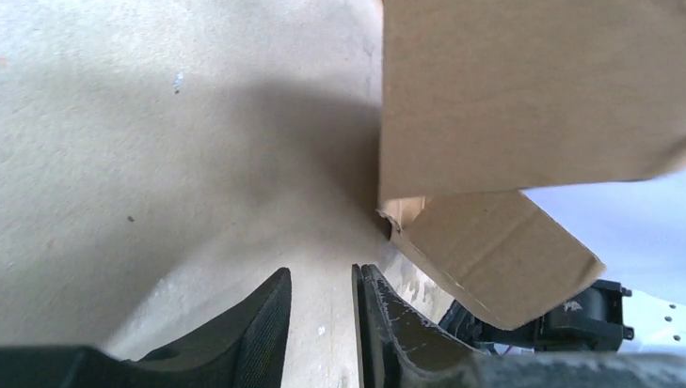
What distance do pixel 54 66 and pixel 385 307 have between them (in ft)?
0.388

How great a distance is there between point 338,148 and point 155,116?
120mm

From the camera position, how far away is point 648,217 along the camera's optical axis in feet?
2.022

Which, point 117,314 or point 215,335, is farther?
point 117,314

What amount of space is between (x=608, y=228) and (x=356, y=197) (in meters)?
0.579

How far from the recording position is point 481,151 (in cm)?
12.4

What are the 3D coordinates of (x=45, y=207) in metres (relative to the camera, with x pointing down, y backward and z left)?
(0.004, -0.118, 0.086)

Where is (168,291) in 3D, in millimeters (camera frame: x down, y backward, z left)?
(37, -150, 65)

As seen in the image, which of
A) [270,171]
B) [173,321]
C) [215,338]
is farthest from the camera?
[270,171]

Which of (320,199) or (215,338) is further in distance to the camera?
(320,199)

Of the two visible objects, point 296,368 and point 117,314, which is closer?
point 117,314

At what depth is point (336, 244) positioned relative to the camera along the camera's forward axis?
245mm

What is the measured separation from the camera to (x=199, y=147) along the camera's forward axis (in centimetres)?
16.3

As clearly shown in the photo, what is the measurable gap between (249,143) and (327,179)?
63 mm

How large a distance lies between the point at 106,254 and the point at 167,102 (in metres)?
0.058

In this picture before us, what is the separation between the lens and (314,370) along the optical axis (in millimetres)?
226

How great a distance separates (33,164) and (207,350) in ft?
0.273

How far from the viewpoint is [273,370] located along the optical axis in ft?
0.349

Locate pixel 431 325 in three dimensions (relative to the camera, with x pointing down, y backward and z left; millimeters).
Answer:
(30, -92, -20)

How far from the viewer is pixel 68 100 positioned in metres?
0.123

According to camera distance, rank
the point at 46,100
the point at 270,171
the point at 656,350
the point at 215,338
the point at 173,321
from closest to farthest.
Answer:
the point at 215,338
the point at 46,100
the point at 173,321
the point at 270,171
the point at 656,350

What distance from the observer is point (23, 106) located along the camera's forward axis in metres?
0.114

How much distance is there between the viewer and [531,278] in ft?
0.561
